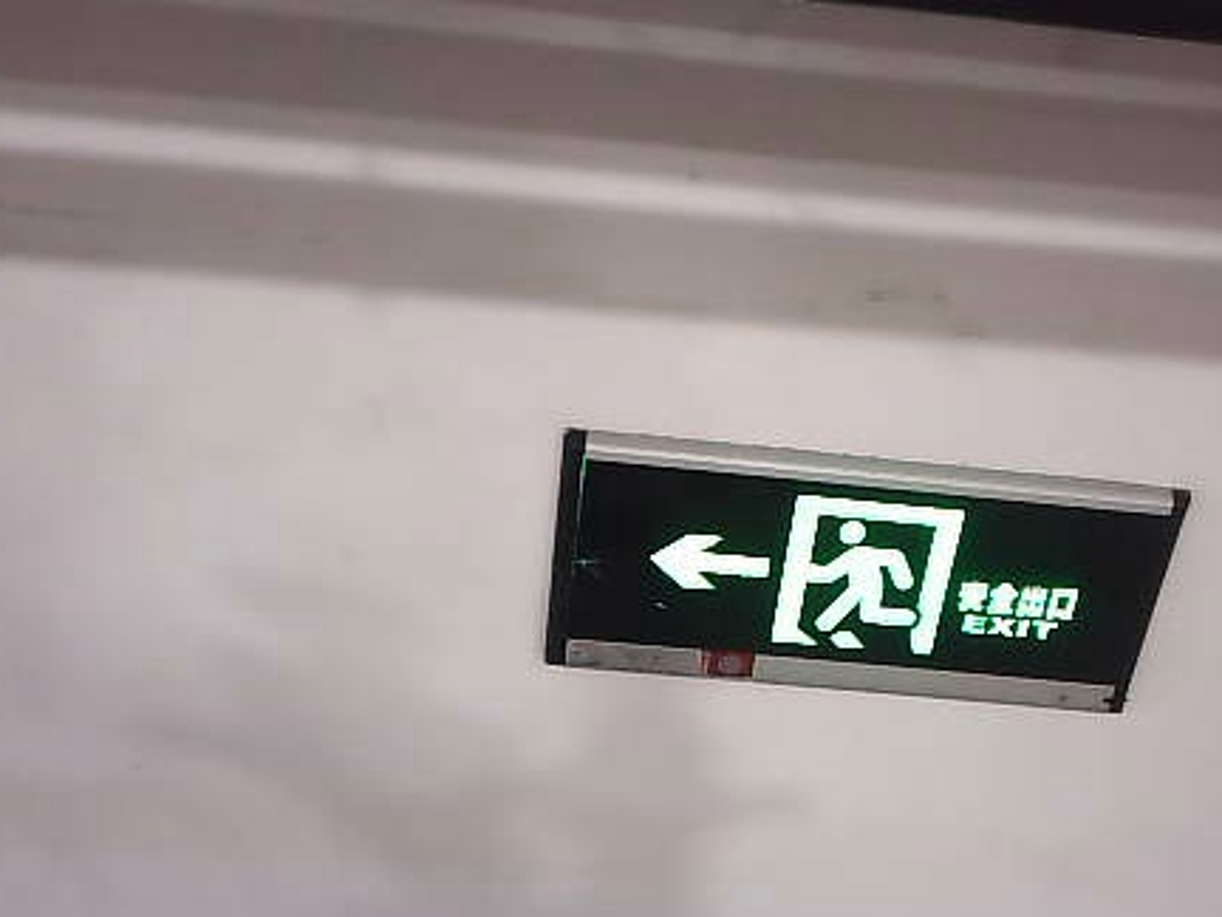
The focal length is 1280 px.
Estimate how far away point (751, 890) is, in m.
0.940
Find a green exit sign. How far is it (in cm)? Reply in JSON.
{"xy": [705, 556], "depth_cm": 79.2}
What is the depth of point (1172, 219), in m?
0.715
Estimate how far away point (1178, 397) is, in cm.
76.7
